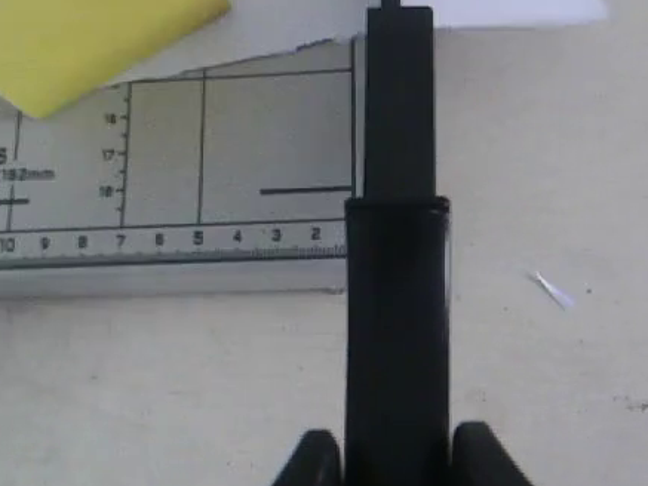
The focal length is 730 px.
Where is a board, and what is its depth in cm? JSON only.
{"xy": [141, 171], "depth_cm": 18.8}
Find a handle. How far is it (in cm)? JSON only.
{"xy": [396, 334], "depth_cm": 10.1}
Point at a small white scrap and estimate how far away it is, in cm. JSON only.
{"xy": [553, 289], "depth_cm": 20.9}
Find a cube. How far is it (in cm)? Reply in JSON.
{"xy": [60, 22], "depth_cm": 17.0}
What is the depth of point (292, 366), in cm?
21.2
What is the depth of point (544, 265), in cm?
21.0
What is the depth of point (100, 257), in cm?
18.6
